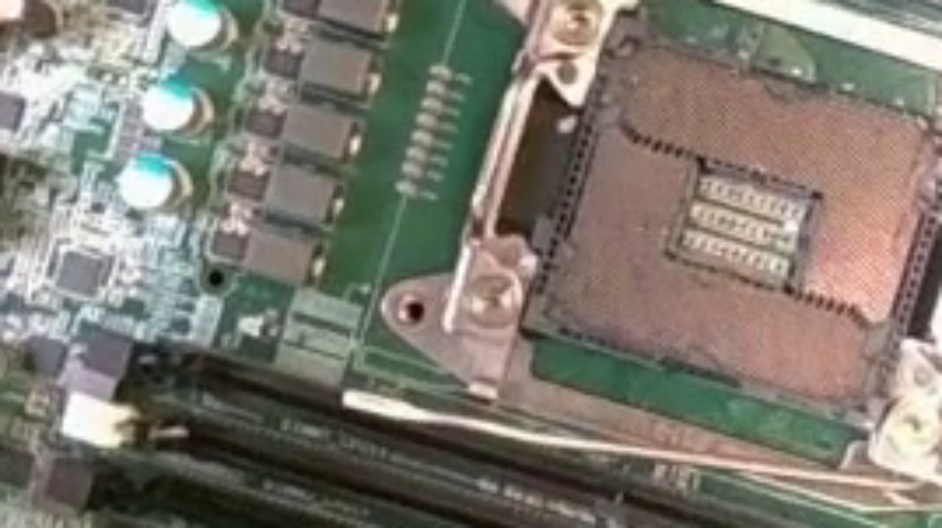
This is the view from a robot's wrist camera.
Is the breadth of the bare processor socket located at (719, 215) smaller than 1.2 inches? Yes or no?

No.

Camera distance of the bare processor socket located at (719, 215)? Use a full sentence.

The depth at the bare processor socket located at (719, 215) is 8.7 inches.

